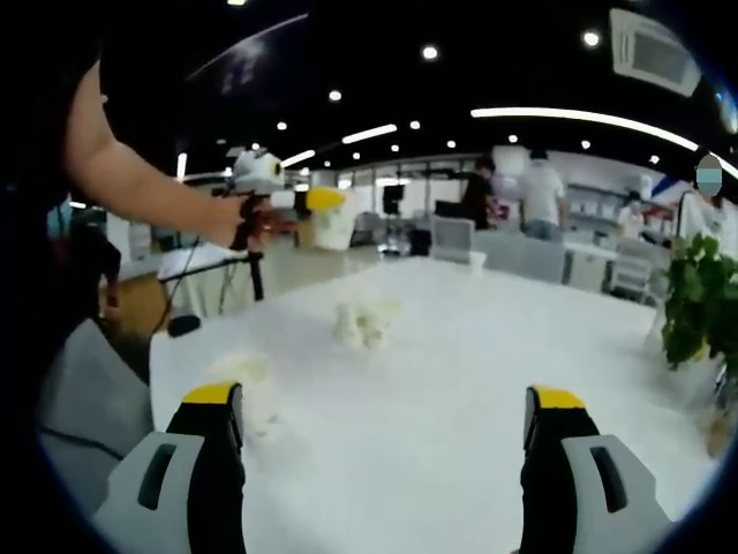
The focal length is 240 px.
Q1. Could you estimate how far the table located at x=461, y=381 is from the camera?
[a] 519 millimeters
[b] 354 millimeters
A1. b

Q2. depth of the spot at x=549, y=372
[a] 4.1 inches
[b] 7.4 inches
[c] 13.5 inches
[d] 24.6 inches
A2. c

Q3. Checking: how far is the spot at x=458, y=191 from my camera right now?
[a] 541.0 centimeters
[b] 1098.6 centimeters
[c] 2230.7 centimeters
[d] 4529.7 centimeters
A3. a

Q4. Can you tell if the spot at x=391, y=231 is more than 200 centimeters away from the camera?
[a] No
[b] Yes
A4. b

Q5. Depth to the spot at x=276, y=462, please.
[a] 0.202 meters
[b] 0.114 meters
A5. a

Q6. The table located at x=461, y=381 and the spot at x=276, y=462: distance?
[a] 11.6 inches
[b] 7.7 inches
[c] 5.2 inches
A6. a

